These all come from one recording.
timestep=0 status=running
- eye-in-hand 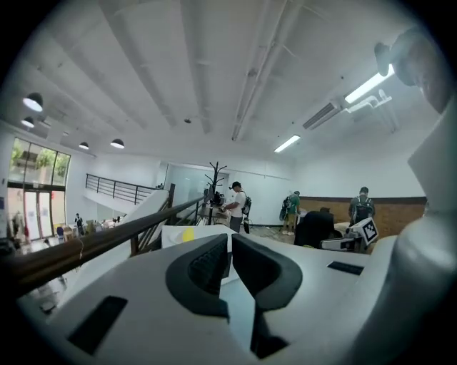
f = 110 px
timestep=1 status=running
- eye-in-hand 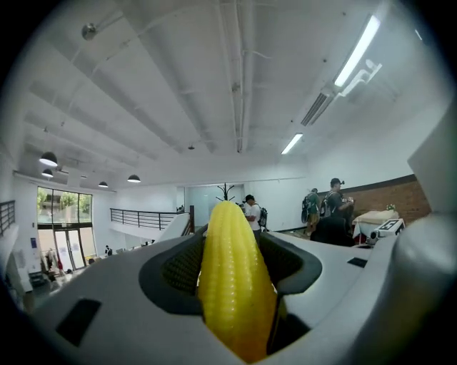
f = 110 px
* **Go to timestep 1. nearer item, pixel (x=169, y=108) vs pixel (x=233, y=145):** Pixel (x=169, y=108).
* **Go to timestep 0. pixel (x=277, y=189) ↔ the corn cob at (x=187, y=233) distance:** 14.9 ft.
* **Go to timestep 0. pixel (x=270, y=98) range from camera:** 6.7 ft.
